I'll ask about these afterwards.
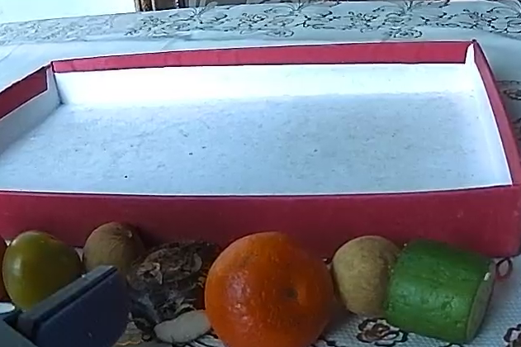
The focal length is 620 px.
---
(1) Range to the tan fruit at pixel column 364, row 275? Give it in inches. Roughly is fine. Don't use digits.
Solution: eight inches
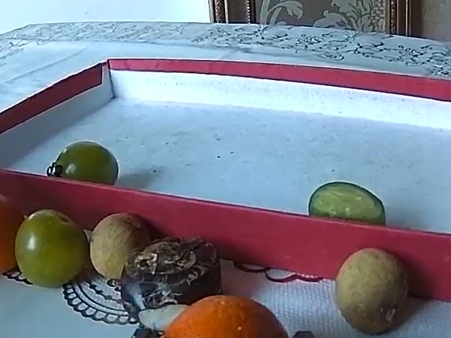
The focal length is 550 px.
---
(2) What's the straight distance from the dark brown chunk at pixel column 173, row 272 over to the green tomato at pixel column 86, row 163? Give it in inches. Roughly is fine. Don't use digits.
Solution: four inches
